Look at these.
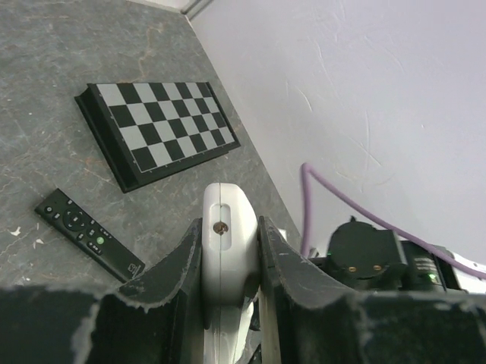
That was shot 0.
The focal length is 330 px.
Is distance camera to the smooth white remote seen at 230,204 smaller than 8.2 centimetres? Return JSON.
{"answer": false}
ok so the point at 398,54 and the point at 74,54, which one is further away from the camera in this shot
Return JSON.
{"answer": "point at 398,54"}
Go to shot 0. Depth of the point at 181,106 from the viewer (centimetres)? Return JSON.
{"answer_cm": 60.1}
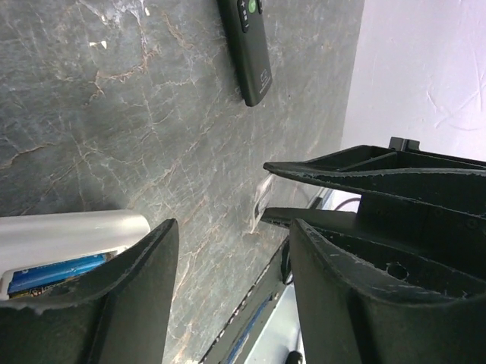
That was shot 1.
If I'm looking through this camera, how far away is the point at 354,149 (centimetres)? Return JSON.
{"answer_cm": 21.4}
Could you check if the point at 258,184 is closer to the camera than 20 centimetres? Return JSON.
{"answer": false}
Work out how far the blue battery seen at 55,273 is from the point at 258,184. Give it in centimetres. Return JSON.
{"answer_cm": 24.2}
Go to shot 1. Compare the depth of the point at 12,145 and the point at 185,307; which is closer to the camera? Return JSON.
{"answer": "point at 12,145"}
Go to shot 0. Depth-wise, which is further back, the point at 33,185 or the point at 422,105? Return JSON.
{"answer": "point at 422,105"}
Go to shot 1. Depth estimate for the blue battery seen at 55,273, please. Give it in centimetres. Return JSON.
{"answer_cm": 12.0}
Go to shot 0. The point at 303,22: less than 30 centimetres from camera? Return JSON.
{"answer": false}
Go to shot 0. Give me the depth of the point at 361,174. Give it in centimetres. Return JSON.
{"answer_cm": 80.4}
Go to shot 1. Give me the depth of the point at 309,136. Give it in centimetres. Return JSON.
{"answer_cm": 49.1}
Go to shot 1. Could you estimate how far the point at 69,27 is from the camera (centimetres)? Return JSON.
{"answer_cm": 12.3}
